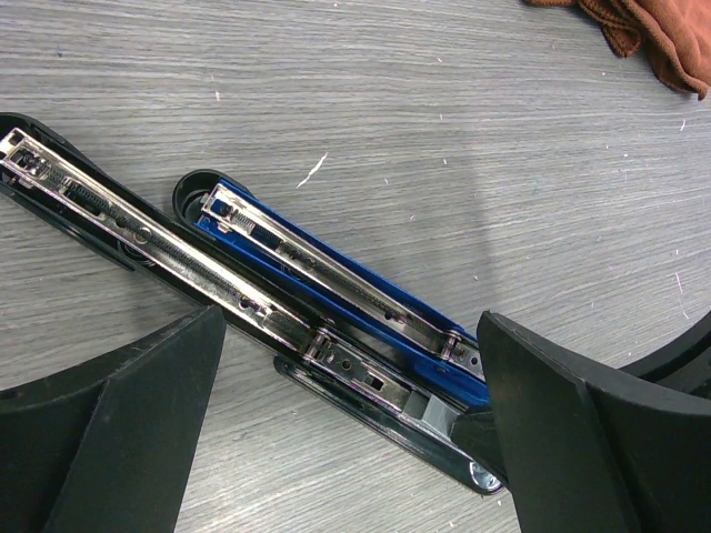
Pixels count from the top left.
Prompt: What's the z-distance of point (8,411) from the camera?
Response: 58 mm, roughly.

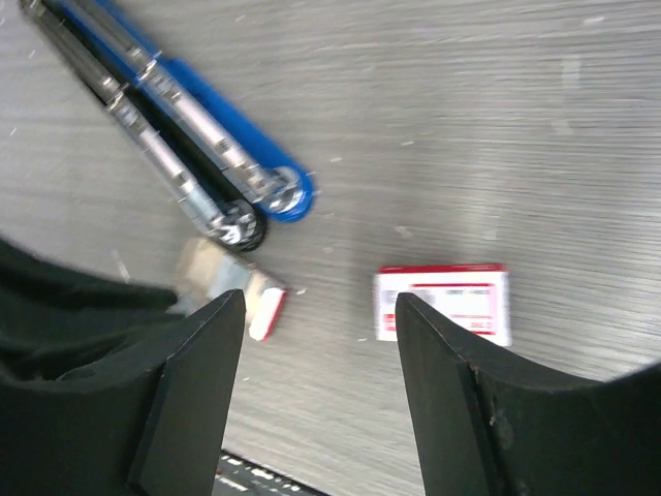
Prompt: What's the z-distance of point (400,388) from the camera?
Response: 240 mm, roughly.

